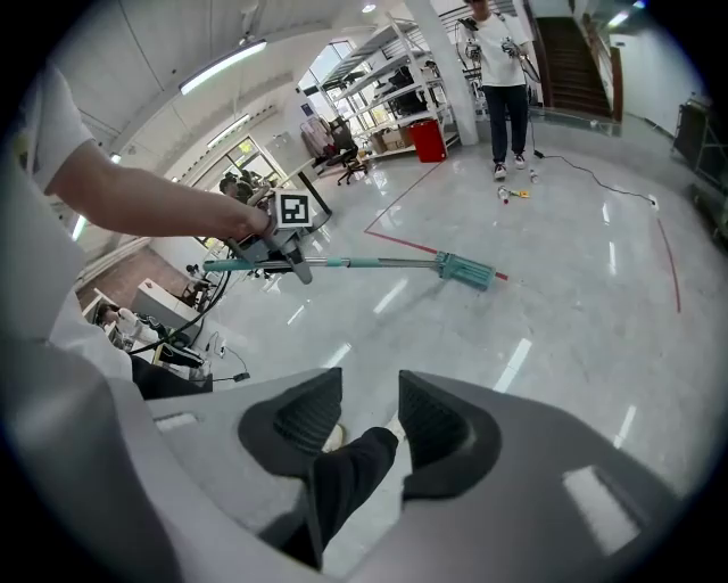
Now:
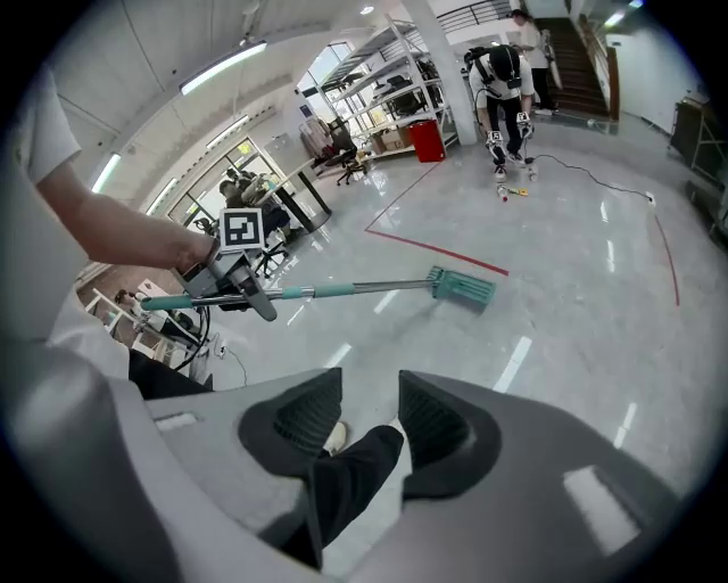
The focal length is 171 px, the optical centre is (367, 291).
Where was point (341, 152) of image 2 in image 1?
[342, 151]
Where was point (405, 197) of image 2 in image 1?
[406, 197]
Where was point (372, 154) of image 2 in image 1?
[373, 153]
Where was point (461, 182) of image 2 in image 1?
[462, 183]
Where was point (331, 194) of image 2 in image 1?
[332, 193]
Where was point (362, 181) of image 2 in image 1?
[363, 181]
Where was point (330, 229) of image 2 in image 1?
[331, 229]
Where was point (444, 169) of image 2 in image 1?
[445, 169]
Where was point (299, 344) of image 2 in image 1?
[299, 345]
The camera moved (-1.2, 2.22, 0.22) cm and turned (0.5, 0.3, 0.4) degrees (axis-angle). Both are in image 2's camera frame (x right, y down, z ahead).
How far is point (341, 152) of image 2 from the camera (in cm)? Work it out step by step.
In image 1: (342, 151)
Lens distortion: too large to triangulate
Depth ≈ 241.5 cm
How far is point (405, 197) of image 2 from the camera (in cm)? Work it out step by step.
In image 1: (406, 197)
Lens distortion: too large to triangulate
Depth ≈ 151.2 cm
